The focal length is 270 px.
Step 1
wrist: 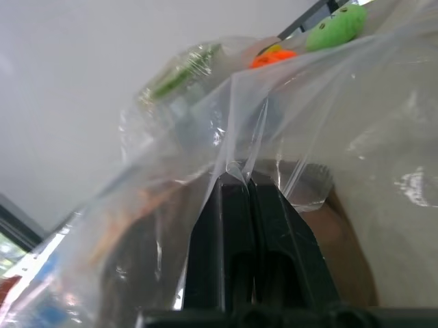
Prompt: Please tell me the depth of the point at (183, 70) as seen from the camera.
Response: Approx. 40.1 centimetres.

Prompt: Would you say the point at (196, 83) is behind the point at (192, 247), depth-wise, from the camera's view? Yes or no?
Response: Yes.

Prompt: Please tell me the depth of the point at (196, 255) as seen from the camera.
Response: Approx. 6.2 centimetres.

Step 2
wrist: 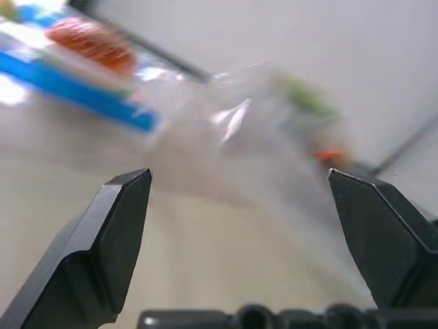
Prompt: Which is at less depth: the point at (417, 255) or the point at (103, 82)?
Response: The point at (417, 255).

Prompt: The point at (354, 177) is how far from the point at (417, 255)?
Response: Approx. 3.2 centimetres.

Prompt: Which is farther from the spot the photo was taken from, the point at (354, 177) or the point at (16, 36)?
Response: The point at (16, 36).

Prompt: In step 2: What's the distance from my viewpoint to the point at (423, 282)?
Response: Approx. 6.1 centimetres.

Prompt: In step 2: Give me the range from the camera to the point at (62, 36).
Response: Approx. 20.6 centimetres.

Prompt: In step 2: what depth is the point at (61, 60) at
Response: Approx. 19.6 centimetres.

